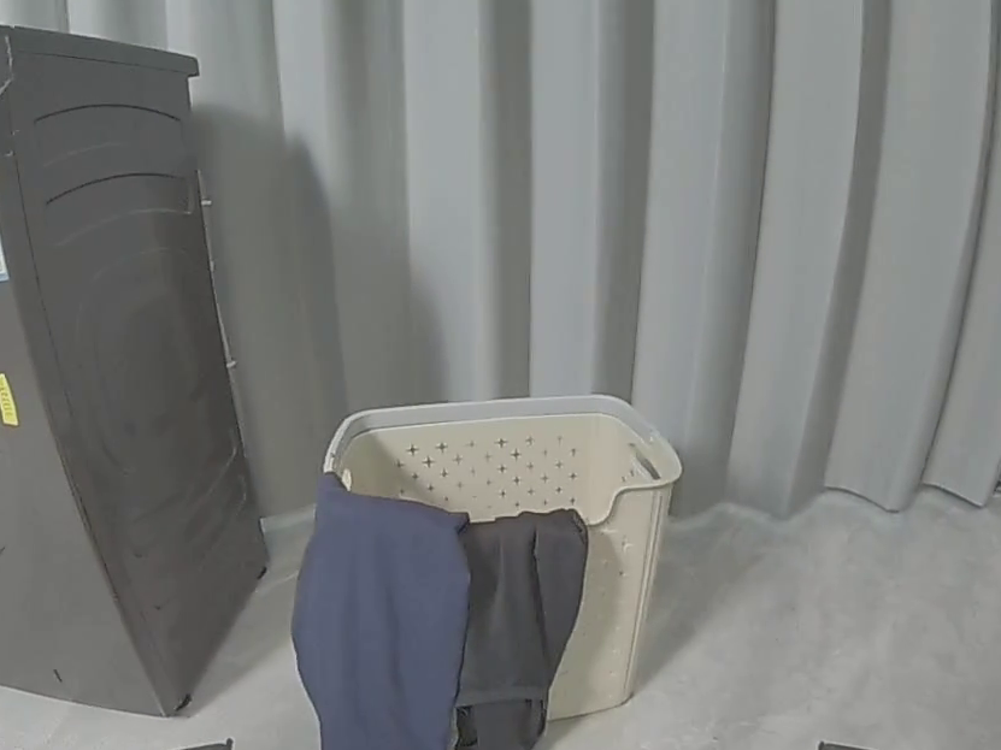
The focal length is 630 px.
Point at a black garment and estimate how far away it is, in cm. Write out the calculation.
Pixel: (524, 635)
Endpoints: (463, 640), (567, 643)
Apparent size = sqrt((567 - 463)^2 + (643 - 640)^2) = 104 px
Actual size ≈ 11.0 cm
Depth = focal length * actual size / apparent size = 630 * 11.0 / 104 = 66.6 cm
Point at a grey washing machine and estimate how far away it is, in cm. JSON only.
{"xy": [70, 356], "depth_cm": 56.4}
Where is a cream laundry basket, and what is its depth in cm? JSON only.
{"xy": [578, 442], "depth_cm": 86.5}
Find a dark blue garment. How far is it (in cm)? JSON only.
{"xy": [378, 635], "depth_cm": 59.8}
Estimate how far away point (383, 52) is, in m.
0.890
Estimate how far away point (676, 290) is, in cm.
102.3
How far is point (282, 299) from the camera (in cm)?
106.4
